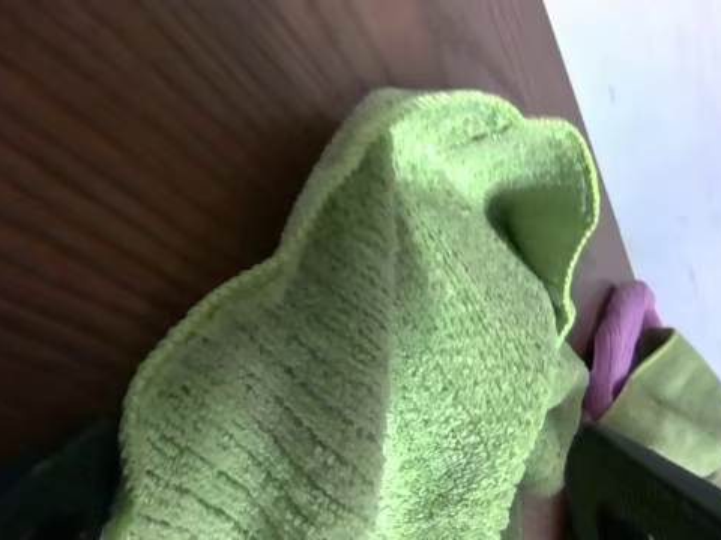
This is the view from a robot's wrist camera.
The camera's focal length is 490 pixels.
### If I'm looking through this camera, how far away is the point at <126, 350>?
about 9.9 centimeters

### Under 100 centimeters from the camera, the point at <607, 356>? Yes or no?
yes

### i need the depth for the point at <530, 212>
about 17.0 centimeters

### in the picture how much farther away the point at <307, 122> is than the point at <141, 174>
about 3.7 centimeters

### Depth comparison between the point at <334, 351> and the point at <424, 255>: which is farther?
the point at <424, 255>

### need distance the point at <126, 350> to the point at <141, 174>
about 3.7 centimeters

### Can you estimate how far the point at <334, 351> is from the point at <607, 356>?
about 35.8 centimeters

